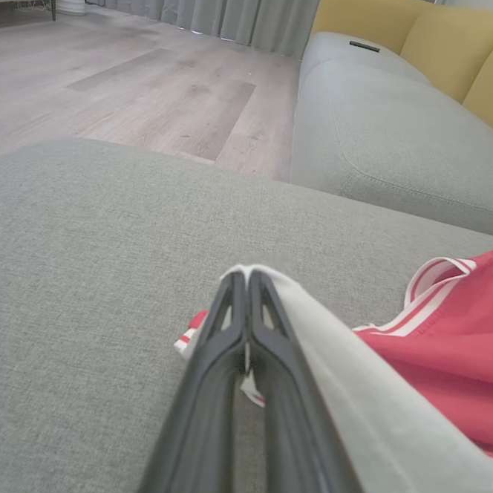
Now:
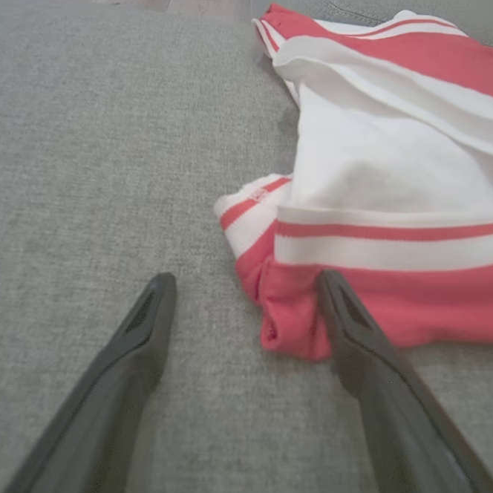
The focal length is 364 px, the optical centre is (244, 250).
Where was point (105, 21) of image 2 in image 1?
[223, 183]
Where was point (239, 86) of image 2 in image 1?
[298, 230]
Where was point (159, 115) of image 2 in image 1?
[259, 242]
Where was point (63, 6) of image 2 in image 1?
[198, 170]
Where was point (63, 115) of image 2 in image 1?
[213, 237]
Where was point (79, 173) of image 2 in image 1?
[226, 266]
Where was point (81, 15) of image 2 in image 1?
[209, 178]
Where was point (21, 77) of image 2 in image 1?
[188, 214]
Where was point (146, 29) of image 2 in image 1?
[245, 190]
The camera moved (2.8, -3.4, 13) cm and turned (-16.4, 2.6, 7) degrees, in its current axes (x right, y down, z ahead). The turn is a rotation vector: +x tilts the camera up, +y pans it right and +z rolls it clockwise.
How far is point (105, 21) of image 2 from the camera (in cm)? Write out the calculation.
Same point in image 1: (223, 183)
Lens distortion: small
Without the rotation = (223, 183) rotated by (16.4, -2.6, -7) degrees = (188, 70)
Parallax in x = 188 - 105 = 83 px
Pixels from centre = 188 - 244 = -56 px
Depth = (focal length × move right - pixels from centre × move ahead) / parallax = (364 × 2.8 - (-56) × 13) / 83 = (1019.2 - (-728)) / 83 = 1747.2 / 83 = 21.1 cm
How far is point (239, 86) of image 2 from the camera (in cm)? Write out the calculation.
Same point in image 1: (298, 230)
Lens distortion: small
Without the rotation = (298, 230) rotated by (16.4, -2.6, -7) degrees = (274, 115)
Parallax in x = 274 - 239 = 35 px
Pixels from centre = 274 - 244 = 30 px
Depth = (focal length × move right - pixels from centre × move ahead) / parallax = (364 × 2.8 - 30 × 13) / 35 = (1019.2 - 390) / 35 = 629.2 / 35 = 18.0 cm
